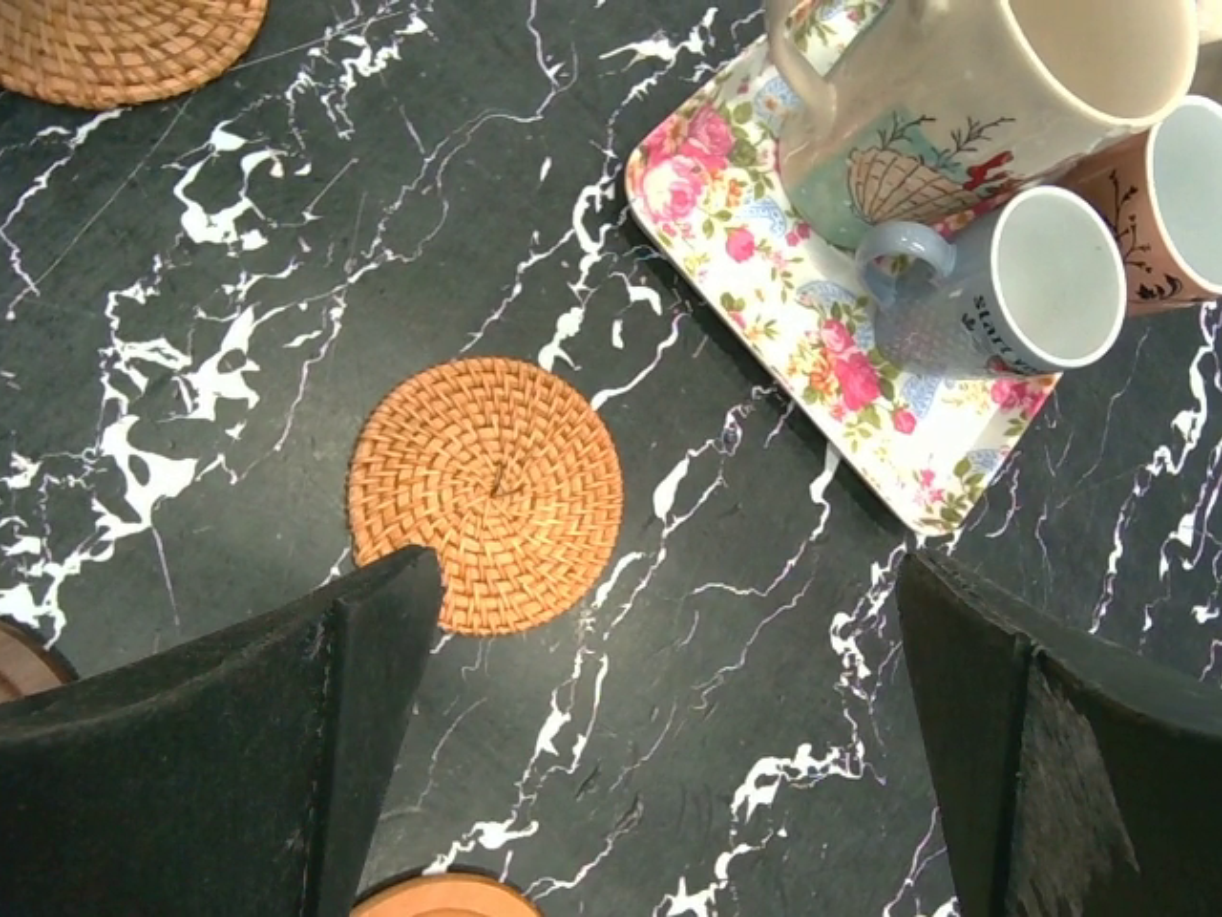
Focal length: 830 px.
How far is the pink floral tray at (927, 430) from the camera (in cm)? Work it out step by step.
True span ≈ 21.3 cm
Edges: (681, 109), (993, 473)
Span in pixels = √((993 − 681)² + (473 − 109)²) = 479 px
Depth = focal length × true span / span in pixels = 830 × 21.3 / 479 = 36.9 cm
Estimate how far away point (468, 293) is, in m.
0.302
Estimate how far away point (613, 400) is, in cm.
32.3
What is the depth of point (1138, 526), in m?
0.449
